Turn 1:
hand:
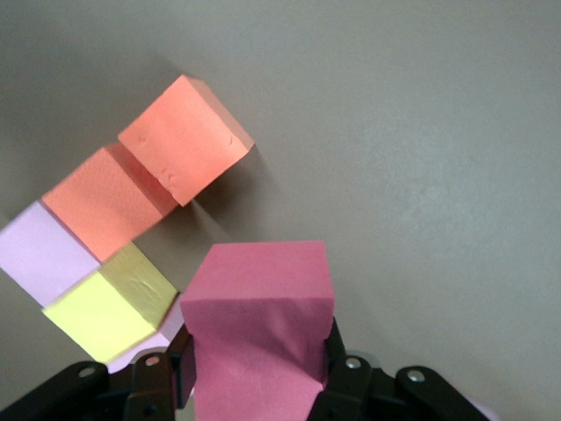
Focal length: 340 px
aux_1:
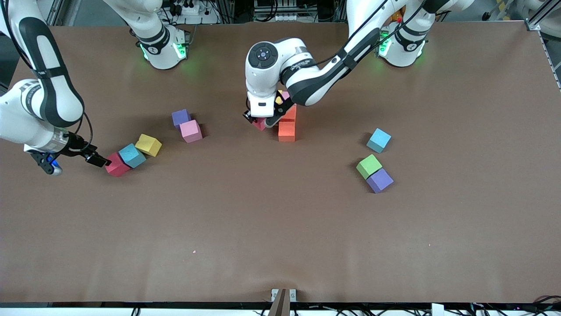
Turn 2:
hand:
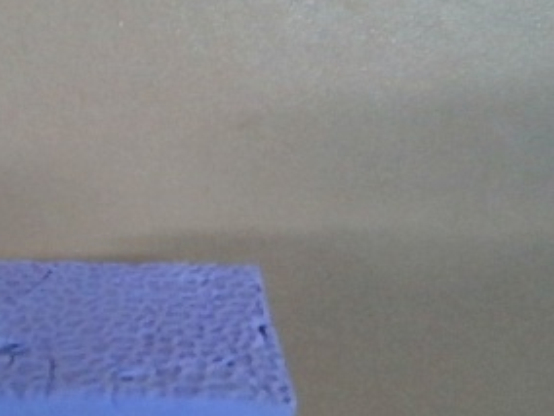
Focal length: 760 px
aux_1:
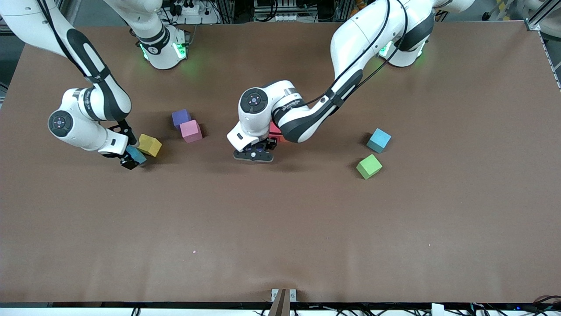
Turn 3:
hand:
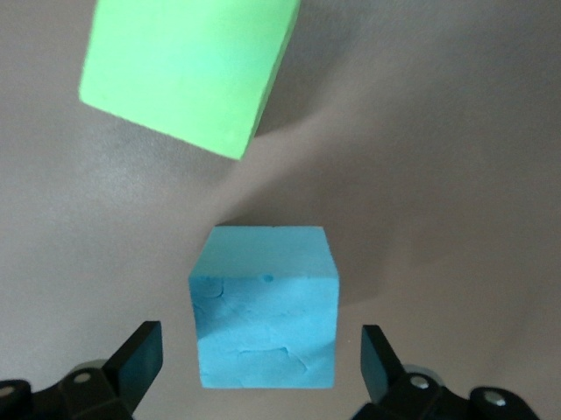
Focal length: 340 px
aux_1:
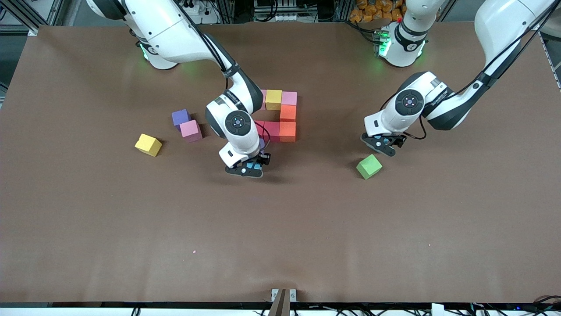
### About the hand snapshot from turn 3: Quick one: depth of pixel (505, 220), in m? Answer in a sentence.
It's roughly 0.188 m from the lens.

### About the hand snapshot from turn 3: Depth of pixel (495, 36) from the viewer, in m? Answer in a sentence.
Its depth is about 0.158 m.

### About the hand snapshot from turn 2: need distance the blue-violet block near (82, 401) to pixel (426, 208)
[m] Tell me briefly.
Roughly 0.151 m in a straight line.

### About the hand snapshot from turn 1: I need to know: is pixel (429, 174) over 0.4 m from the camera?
no

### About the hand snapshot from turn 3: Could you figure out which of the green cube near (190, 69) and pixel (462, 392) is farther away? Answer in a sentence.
Pixel (462, 392) lies farther out.

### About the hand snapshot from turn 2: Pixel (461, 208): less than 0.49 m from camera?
yes

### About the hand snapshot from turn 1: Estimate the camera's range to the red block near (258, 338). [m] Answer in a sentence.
It's about 0.132 m away.

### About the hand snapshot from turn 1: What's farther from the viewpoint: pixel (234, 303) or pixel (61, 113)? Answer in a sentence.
Pixel (61, 113) is deeper.

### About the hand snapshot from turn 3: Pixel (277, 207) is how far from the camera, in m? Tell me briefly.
Maybe 0.187 m.

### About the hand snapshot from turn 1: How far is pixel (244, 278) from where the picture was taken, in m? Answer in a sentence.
The camera is 0.143 m from pixel (244, 278).

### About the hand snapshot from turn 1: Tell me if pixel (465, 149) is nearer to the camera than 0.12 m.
no

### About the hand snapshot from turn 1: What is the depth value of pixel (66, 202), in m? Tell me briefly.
0.226 m from the camera.

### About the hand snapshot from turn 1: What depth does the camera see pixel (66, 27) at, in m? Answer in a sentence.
Pixel (66, 27) sits about 0.249 m away.

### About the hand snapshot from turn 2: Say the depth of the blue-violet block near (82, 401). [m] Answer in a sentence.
I'd say 0.107 m.

